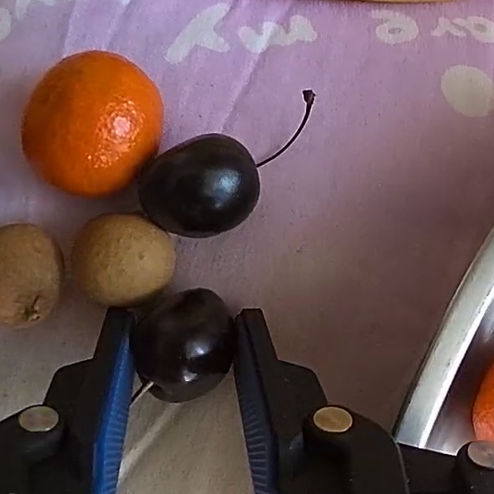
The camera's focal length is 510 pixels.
I'm about to grab the tangerine at pixel (92, 121). How wide is it?
=> 3.2 cm
